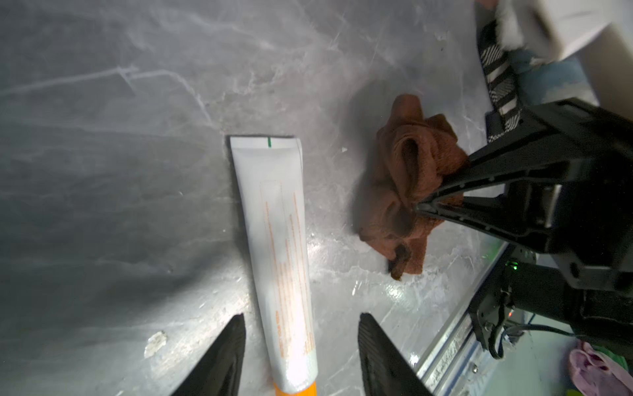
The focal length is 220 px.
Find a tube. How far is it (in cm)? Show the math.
Location: (267, 158)
Edges: (252, 269), (307, 259)
Span in pixels = √((307 − 252)² + (269 − 259)²) = 56 px
Physical span ≈ 3.8 cm
Distance from the camera = focal length × physical span / span in pixels = 220 × 3.8 / 56 = 14.9 cm
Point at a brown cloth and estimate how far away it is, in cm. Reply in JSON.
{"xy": [420, 154], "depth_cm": 13.7}
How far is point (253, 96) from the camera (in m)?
0.149
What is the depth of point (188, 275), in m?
0.132
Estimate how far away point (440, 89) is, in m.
0.257
